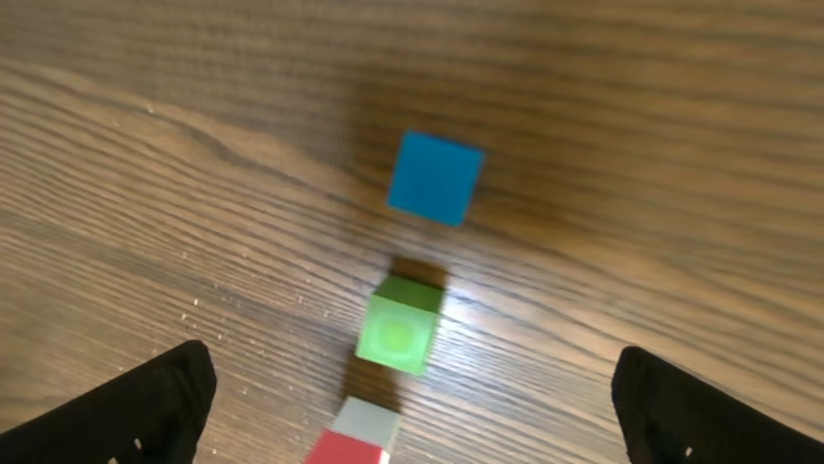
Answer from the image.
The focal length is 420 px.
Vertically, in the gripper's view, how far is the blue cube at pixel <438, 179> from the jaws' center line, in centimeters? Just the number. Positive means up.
2.3
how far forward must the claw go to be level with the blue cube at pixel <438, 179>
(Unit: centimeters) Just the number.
6.2
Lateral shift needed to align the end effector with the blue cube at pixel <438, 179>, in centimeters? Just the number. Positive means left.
-0.8
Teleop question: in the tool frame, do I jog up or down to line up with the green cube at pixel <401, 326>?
down
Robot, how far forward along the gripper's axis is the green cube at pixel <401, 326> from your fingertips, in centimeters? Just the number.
4.7
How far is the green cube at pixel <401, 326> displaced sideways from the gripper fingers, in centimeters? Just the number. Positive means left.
0.4
